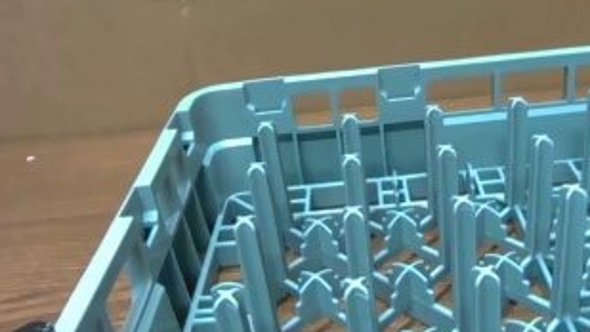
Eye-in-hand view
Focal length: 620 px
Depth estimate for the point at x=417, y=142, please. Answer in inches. 18 inches
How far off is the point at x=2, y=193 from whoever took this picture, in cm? 58 centimetres
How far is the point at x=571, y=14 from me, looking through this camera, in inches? 22 inches
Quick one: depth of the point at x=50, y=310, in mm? 420 millimetres
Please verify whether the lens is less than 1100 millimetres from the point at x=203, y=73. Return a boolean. true
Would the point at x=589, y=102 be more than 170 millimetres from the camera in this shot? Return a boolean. true
